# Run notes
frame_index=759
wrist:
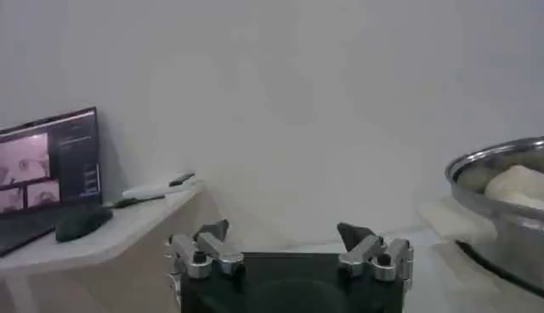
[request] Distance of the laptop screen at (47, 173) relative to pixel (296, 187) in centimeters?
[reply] Somewhere around 65.7 cm.
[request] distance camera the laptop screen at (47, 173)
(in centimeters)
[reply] Its depth is about 73.6 cm.
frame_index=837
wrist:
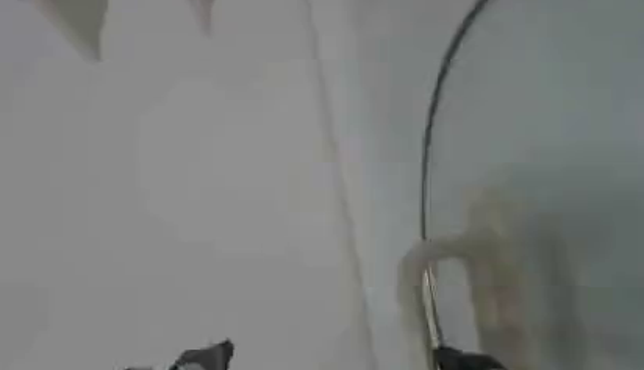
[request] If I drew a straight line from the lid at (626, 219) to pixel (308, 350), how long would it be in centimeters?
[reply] Estimated: 45.0 cm.
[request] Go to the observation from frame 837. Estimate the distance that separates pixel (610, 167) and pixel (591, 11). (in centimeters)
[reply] Roughly 5.3 cm in a straight line.
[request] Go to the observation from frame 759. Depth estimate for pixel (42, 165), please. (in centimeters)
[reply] Its depth is about 74.2 cm.
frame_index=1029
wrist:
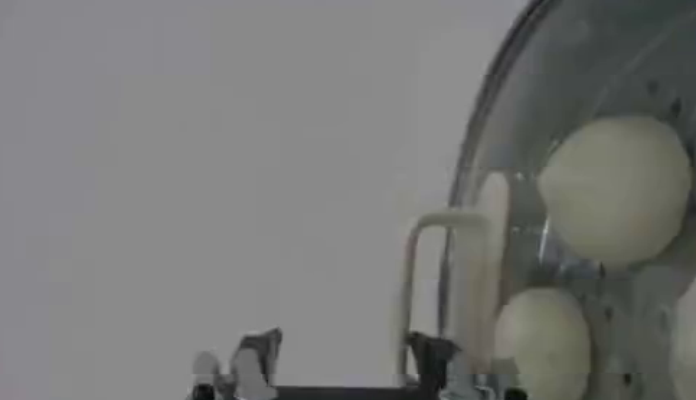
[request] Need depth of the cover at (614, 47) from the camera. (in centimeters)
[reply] It's 28.2 cm away.
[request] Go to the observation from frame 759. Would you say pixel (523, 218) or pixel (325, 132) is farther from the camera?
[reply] Pixel (325, 132) is the farther one.
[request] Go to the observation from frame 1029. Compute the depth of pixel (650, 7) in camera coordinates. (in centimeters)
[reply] Approximately 26.4 cm.
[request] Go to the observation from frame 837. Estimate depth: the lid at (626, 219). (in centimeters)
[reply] Estimated at 17.7 cm.
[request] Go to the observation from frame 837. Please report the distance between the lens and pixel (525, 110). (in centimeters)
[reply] The camera is 22.3 cm from pixel (525, 110).
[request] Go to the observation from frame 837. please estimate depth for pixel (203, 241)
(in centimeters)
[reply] Around 57.6 cm.
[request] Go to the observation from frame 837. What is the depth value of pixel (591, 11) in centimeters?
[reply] I'd say 17.9 cm.
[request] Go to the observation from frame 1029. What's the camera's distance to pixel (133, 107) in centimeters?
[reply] Depth: 53.8 cm.
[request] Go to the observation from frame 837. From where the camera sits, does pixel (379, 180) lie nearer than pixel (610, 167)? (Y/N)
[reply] N.
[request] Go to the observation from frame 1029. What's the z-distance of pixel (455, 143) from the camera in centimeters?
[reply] I'd say 58.2 cm.
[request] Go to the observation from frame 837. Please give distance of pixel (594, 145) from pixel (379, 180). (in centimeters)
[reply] 27.6 cm or so.
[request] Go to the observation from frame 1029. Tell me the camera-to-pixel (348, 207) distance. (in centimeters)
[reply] The depth is 59.0 cm.
